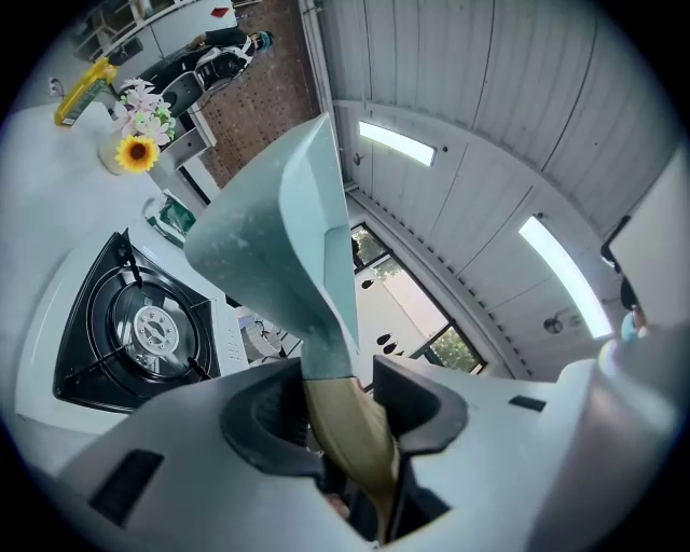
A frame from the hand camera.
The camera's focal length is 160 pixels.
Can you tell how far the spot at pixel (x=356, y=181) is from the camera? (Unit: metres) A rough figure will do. ~3.5 meters
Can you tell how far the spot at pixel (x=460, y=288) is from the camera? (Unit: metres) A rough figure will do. ~2.3 meters
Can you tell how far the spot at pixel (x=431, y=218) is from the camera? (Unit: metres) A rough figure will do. ~2.2 meters
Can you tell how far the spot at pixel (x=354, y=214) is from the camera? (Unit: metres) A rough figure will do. ~3.4 meters
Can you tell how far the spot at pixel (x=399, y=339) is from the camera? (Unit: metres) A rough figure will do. ~2.4 meters
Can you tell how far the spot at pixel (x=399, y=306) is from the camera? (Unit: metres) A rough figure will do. ~2.7 meters
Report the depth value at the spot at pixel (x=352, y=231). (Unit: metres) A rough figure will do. ~3.4 meters
